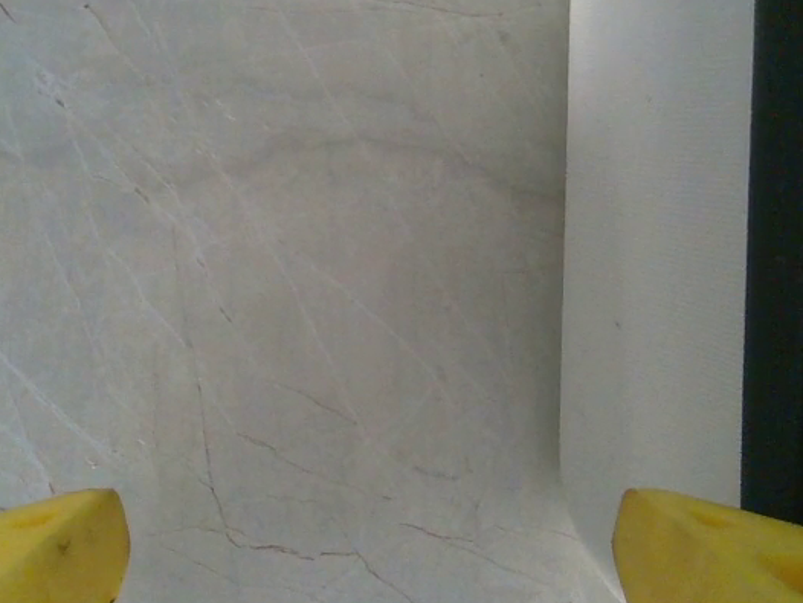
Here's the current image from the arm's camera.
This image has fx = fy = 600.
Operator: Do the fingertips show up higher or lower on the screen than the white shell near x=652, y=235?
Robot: Lower.
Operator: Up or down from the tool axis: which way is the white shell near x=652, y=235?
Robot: Up.
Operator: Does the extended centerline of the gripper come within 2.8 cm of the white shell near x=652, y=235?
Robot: No.
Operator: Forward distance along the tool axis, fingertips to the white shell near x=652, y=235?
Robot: 0.052 m.
